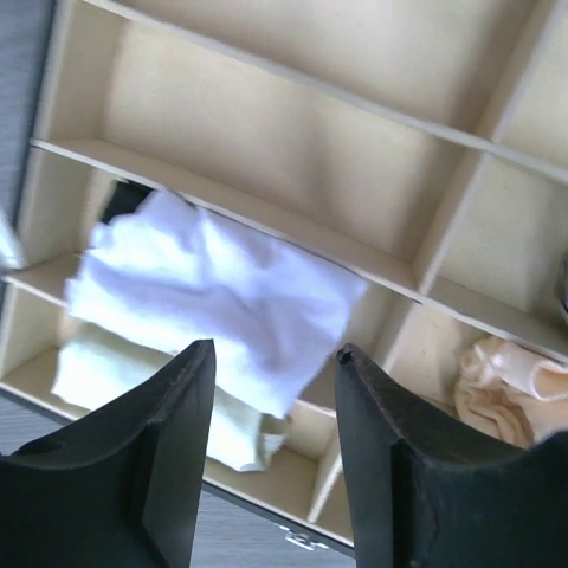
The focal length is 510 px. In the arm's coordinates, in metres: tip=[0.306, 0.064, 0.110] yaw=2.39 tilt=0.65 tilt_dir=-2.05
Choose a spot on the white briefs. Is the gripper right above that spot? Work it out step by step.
White briefs: at (218, 290)
Where the gripper would land: (297, 309)
Gap right in the picture ≈ -0.030 m
Gap up in the picture ≈ 0.006 m
Picture right, in the arm's axes = (cos(yaw), sin(yaw)) = (cos(2.39), sin(2.39)) = (-0.731, 0.683)
Picture up, in the arm's axes = (-sin(yaw), cos(yaw)) = (-0.683, -0.731)
Move = gap right * picture right + gap up * picture up = -0.030 * (-0.731, 0.683) + 0.006 * (-0.683, -0.731) = (0.018, -0.025) m
Goal = tip + move = (0.306, 0.064) + (0.018, -0.025) = (0.324, 0.039) m
Distance to move = sqrt(0.018^2 + (-0.025)^2) = 0.031 m
Lined up (within 0.02 m)? 0.031 >= 0.02, so no
